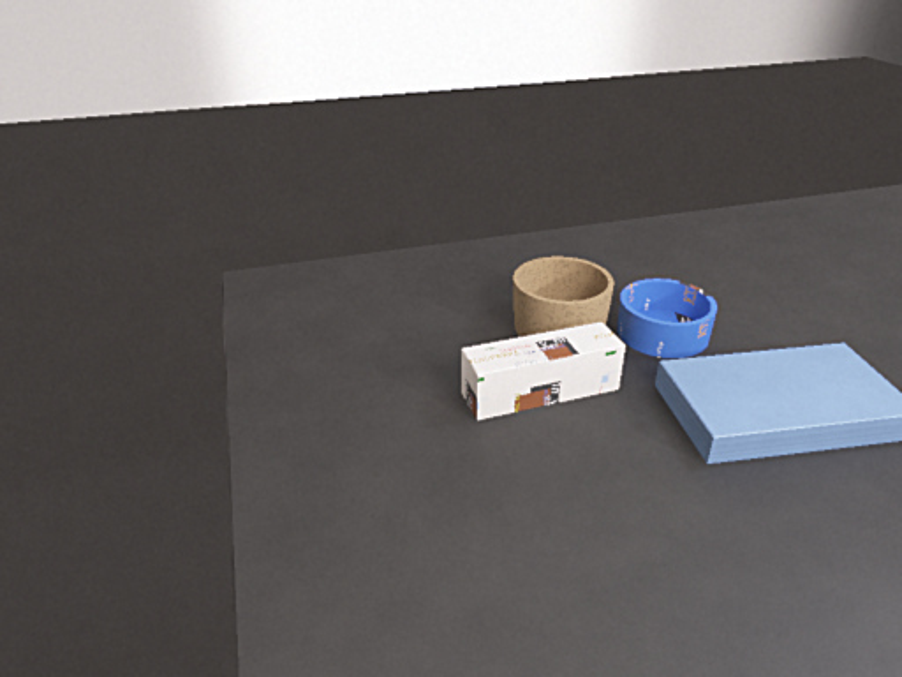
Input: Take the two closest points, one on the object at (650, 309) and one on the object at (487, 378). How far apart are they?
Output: 4 cm.
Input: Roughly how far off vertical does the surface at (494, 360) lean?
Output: 89°.
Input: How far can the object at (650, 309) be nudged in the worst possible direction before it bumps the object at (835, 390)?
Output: 3 cm.
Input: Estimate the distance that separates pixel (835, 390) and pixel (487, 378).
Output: 23 cm.
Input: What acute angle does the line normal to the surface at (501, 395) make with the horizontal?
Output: 0°.
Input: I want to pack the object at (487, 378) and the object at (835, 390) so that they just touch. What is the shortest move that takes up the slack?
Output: 3 cm.
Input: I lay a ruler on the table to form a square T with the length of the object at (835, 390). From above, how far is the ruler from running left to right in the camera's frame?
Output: 81°.
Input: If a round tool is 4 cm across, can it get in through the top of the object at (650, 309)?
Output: Yep.
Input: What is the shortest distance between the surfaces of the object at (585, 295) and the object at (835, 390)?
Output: 6 cm.
